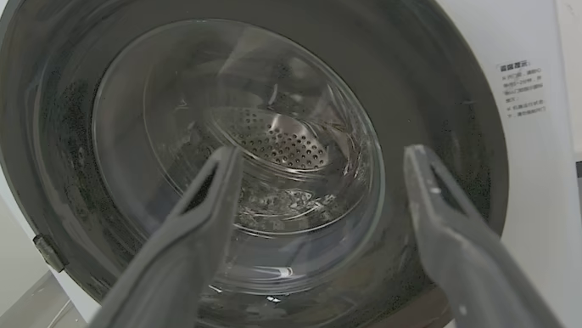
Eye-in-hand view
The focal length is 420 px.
From the camera's viewpoint, the closer of the spot at pixel (249,305) and the spot at pixel (367,224) is the spot at pixel (367,224).
The estimated depth of the spot at pixel (529,86) from the camera is 31.8 centimeters.
The spot at pixel (346,45) lies at a distance from the spot at pixel (529,86) of about 15.0 centimeters.
The range from the camera to the spot at pixel (346,45) is 31.9 centimeters.
The spot at pixel (299,199) appears at a camera distance of 47.8 centimeters.
The 3D distance between the spot at pixel (249,305) and the spot at pixel (562,201) comes to 34.9 centimeters.
The distance between the camera and the spot at pixel (534,107) comes out to 32.5 centimeters.
